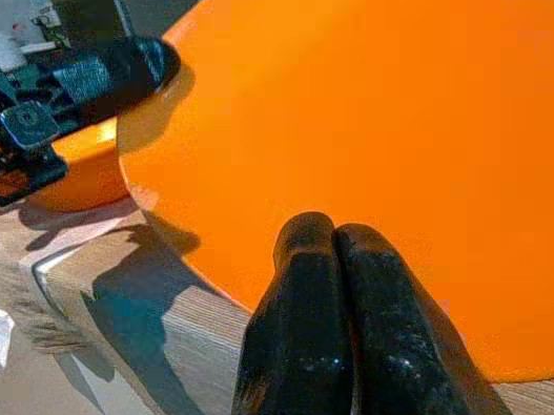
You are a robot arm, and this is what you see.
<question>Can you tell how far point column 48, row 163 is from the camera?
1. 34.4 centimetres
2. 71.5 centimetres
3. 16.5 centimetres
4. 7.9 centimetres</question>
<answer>3</answer>
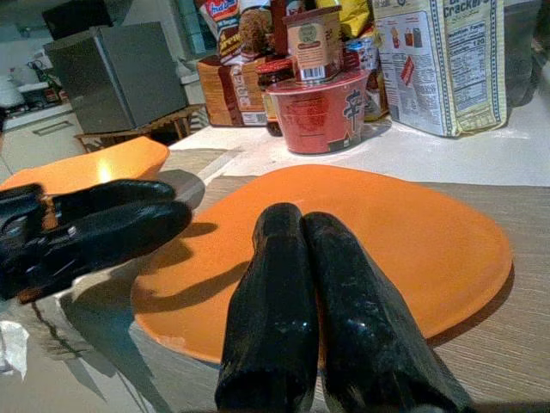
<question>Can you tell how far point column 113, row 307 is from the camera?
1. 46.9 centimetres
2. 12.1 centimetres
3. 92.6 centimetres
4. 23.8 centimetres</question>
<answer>4</answer>
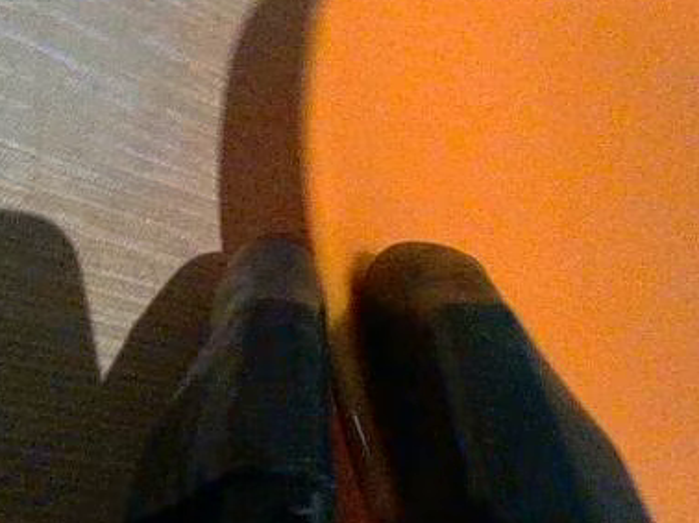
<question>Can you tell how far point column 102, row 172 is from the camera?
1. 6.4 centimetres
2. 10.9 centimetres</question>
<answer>2</answer>
